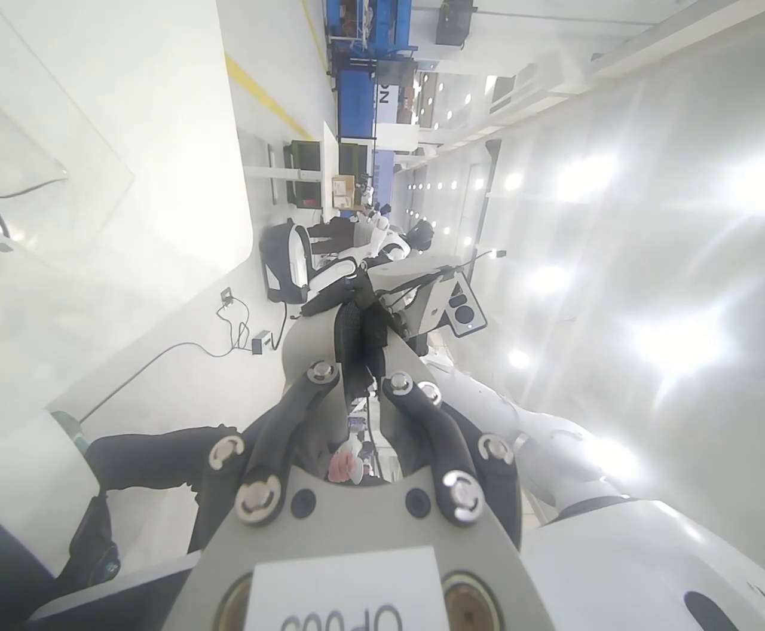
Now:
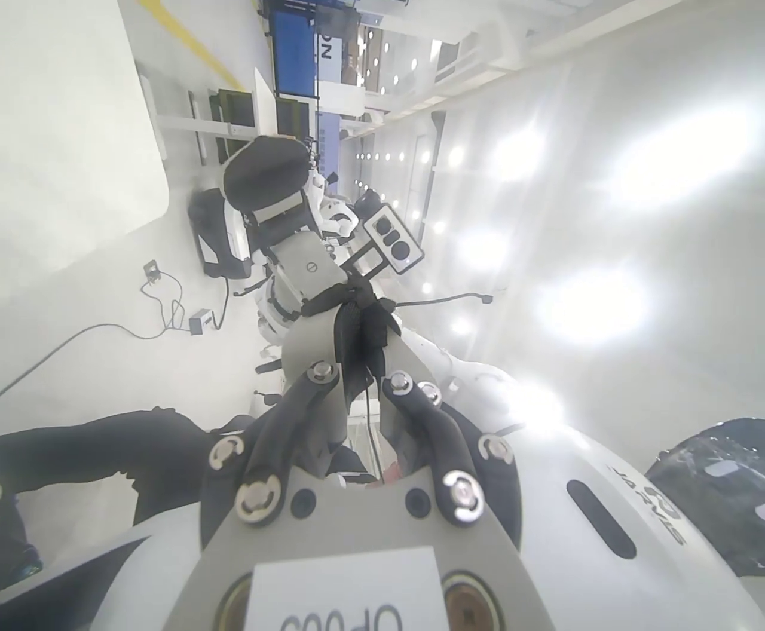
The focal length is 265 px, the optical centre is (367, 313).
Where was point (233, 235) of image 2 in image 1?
[295, 264]
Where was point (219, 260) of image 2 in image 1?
[280, 287]
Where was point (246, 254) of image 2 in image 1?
[304, 282]
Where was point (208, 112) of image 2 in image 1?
[281, 160]
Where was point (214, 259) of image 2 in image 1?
[276, 286]
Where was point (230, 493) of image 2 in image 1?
on the gripper
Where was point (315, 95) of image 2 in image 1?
[373, 137]
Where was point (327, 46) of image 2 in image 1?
[385, 93]
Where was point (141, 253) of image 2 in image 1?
[220, 281]
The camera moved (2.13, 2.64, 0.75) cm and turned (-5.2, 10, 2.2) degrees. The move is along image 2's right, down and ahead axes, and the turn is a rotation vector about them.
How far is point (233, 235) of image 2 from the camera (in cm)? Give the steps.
Match in image 1: (295, 264)
Lens distortion: small
Corrected for the turn = (295, 264) rotated by (5.2, -10, -2.2) degrees = (237, 238)
Shift in x = 237 - 233 = 4 px, too small to triangulate
Depth by eye ≈ 196.2 cm
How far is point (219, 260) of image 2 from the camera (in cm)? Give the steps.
Match in image 1: (280, 287)
Lens distortion: small
Corrected for the turn = (280, 287) rotated by (5.2, -10, -2.2) degrees = (222, 264)
Shift in y = 264 - 260 = 4 px, too small to triangulate
Depth by eye ≈ 207.2 cm
